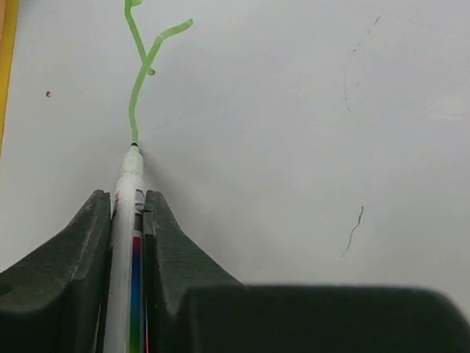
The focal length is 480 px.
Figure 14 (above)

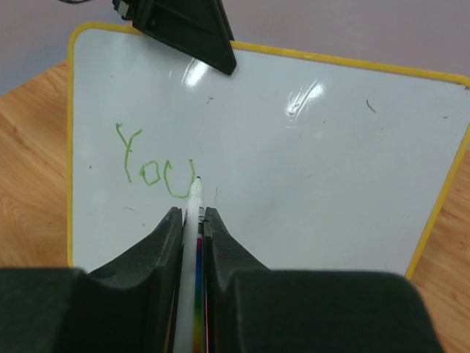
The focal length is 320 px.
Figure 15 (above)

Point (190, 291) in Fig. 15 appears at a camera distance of 4.0 inches.
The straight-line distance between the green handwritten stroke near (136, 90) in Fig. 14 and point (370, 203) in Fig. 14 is 3.7 inches.
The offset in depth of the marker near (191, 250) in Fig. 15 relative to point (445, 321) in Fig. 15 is -10.5 inches.
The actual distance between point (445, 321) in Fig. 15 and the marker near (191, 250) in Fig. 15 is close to 15.6 inches.
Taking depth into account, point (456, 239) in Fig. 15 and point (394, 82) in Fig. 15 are 11.8 inches apart.
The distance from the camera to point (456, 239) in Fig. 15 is 17.6 inches.
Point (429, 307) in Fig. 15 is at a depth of 15.4 inches.
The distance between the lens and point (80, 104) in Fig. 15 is 11.2 inches.
